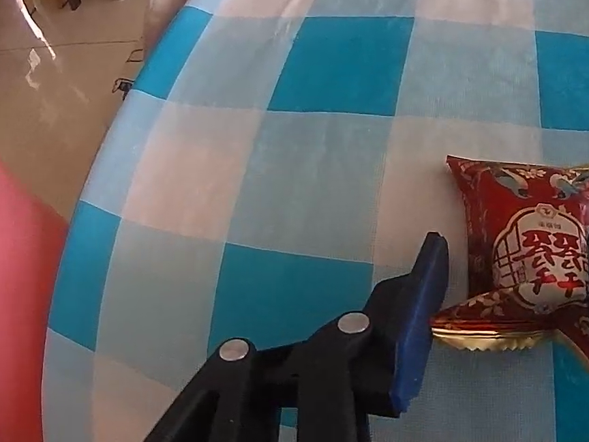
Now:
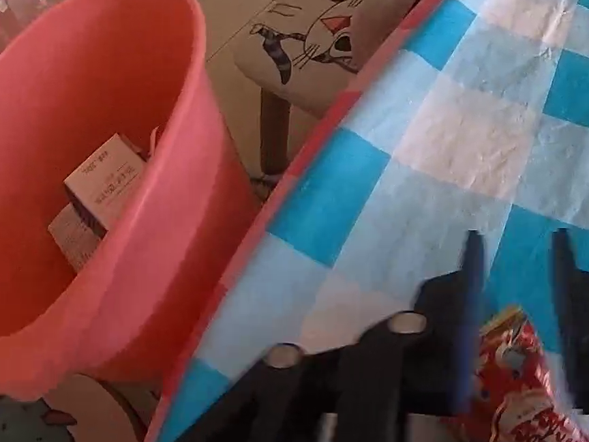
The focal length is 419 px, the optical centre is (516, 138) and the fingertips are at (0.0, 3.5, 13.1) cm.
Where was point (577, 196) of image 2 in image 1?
[299, 210]
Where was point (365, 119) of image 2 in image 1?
[97, 183]
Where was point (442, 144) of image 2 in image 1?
[163, 187]
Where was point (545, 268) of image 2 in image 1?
[261, 314]
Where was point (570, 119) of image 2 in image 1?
[298, 107]
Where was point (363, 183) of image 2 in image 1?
[100, 256]
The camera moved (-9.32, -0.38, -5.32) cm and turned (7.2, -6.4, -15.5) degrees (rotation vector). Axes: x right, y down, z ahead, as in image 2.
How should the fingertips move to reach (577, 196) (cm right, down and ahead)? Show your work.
Same point in image 1: (299, 210)
Lens distortion: too large to triangulate
Depth by eye: about 18.5 cm
Right of the camera = (x - centre x) * depth / focal length = (577 - 516) * 18.5 / 419 = 2.7 cm
Down from the camera = (y - centre y) * depth / focal length = (196 - 138) * 18.5 / 419 = 2.6 cm
Offset = (right, down, depth) - fingertips = (2.7, 2.6, 18.5) - (0.0, 3.5, 13.1) = (2.7, -0.9, 5.4) cm
Would closing now pinch that exact spot? no
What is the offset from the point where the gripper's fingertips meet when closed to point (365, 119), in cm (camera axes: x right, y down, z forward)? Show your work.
Same point in image 1: (97, 183)
Lens distortion: too large to triangulate
Depth by eye: about 17.6 cm
Right of the camera: about -6.6 cm
Down from the camera: about -0.8 cm
Offset = (right, down, depth) - fingertips = (-6.6, -0.8, 17.6) - (0.0, 3.5, 13.1) = (-6.6, -4.3, 4.5) cm
Would closing now pinch that exact spot? no
